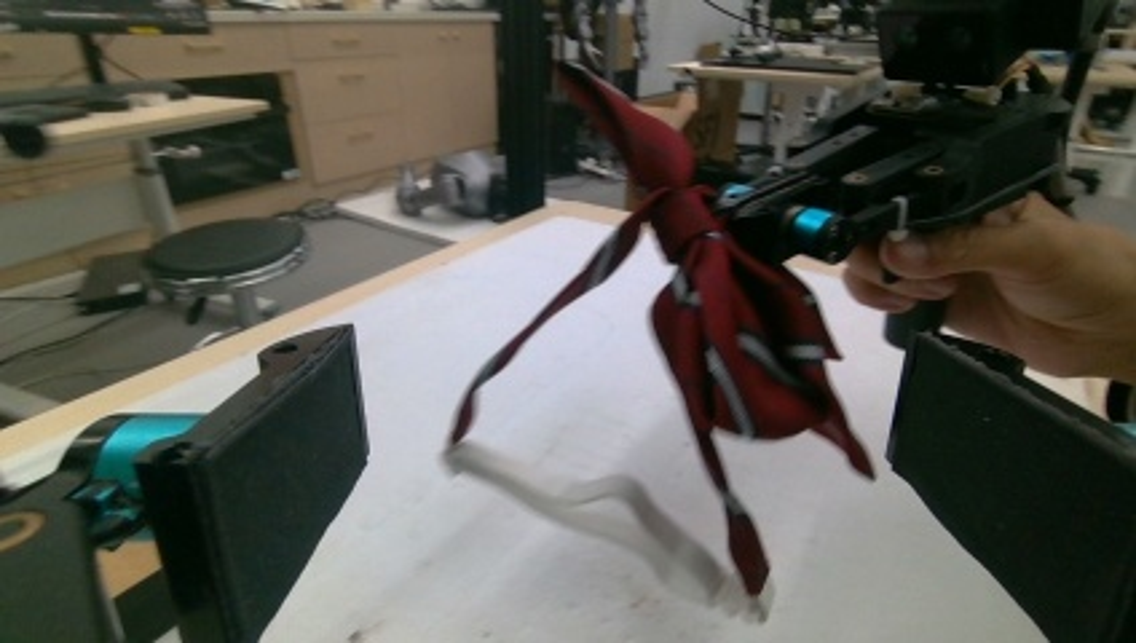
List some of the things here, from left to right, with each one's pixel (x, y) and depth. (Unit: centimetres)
black round stool: [229, 255], 116.7 cm
wooden drawer cabinet: [231, 49], 232.7 cm
wooden drawer cabinet: [330, 89], 271.7 cm
wooden drawer cabinet: [349, 38], 271.4 cm
wooden drawer cabinet: [368, 143], 296.7 cm
wooden drawer cabinet: [448, 70], 324.6 cm

